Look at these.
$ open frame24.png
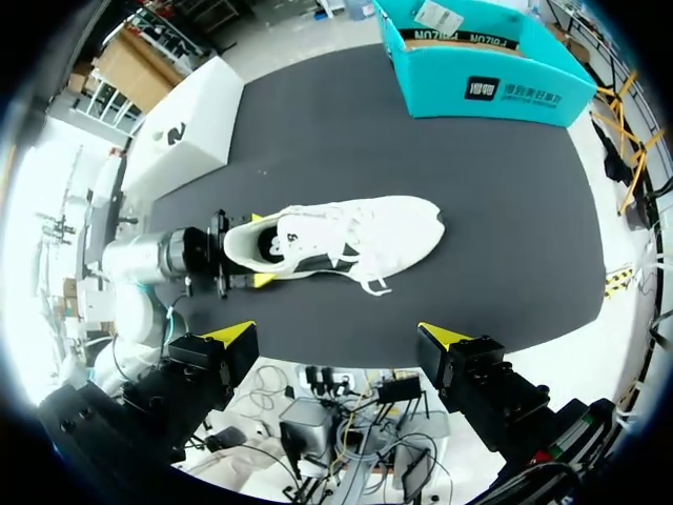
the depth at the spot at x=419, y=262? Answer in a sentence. In this image, the depth of the spot at x=419, y=262 is roughly 0.31 metres.
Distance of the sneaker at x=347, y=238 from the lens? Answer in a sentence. The estimated depth of the sneaker at x=347, y=238 from the camera is 0.26 metres.
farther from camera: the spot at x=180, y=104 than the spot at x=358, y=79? Yep.
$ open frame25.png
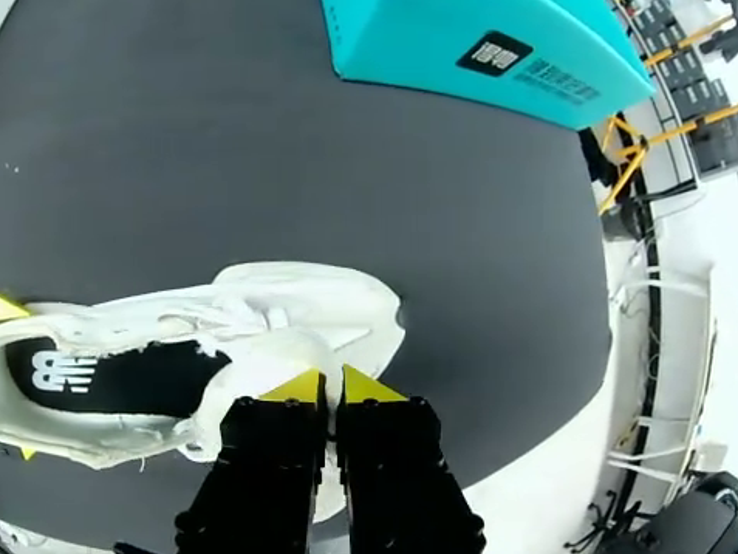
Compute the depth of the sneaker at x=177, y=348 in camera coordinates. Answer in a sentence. Relative to the camera, the sneaker at x=177, y=348 sits at a depth of 0.15 metres.
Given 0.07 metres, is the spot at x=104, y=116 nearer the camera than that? Nope.
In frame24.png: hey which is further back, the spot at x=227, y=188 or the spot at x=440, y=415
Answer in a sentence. Between the spot at x=227, y=188 and the spot at x=440, y=415, the greater distance from the camera belongs to the spot at x=440, y=415.
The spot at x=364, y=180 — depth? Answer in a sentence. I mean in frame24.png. From the lens, the spot at x=364, y=180 is about 0.35 metres away.
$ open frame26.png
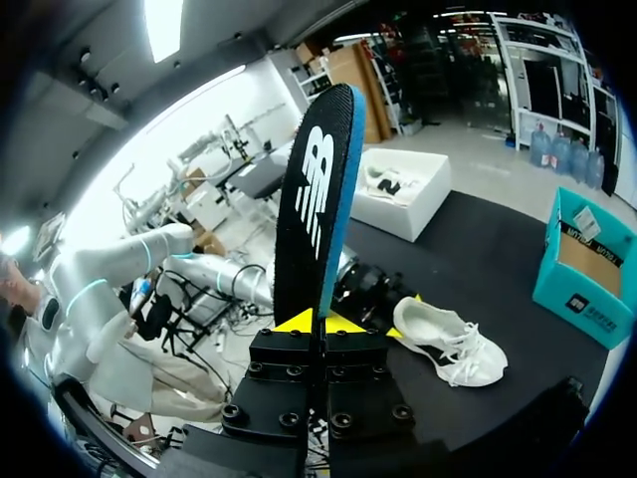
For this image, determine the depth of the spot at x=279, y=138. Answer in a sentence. The camera is separated from the spot at x=279, y=138 by 4.38 metres.
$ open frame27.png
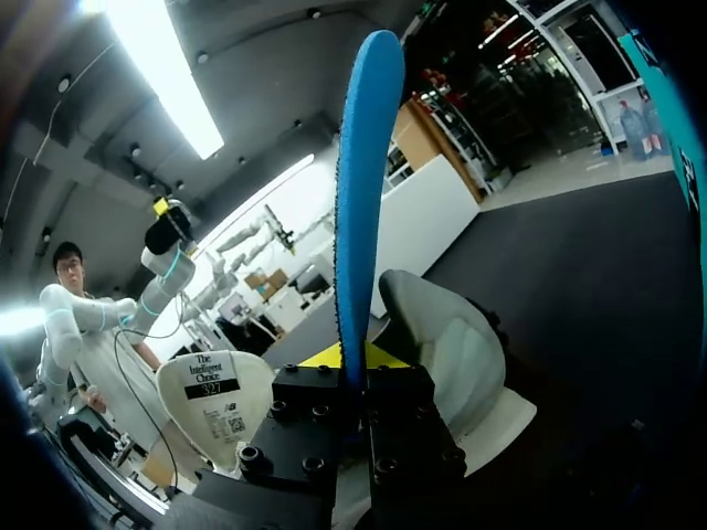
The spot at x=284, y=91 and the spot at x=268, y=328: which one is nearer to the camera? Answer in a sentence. When the spot at x=284, y=91 and the spot at x=268, y=328 are compared by distance to the camera, the closer is the spot at x=284, y=91.
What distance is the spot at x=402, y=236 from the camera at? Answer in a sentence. From the viewpoint of this photo, the spot at x=402, y=236 is 0.38 metres away.
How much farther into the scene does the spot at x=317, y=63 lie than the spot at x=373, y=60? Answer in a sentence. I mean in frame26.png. The extra depth of the spot at x=317, y=63 over the spot at x=373, y=60 is 1.11 metres.
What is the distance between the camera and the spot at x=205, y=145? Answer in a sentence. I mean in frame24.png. As far as I can tell, the spot at x=205, y=145 is 0.37 metres from the camera.
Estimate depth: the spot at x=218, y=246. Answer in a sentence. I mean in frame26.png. The camera depth at the spot at x=218, y=246 is 2.71 metres.
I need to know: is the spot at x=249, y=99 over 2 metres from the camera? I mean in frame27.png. Yep.
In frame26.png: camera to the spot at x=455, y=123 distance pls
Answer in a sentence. Relative to the camera, the spot at x=455, y=123 sits at a depth of 2.74 metres.
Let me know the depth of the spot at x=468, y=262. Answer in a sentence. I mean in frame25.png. The spot at x=468, y=262 has a depth from the camera of 0.29 metres.
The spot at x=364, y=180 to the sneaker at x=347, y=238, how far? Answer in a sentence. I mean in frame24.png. A string stretched from the spot at x=364, y=180 to the sneaker at x=347, y=238 would measure 0.13 metres.
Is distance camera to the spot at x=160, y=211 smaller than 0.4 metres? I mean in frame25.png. Yep.
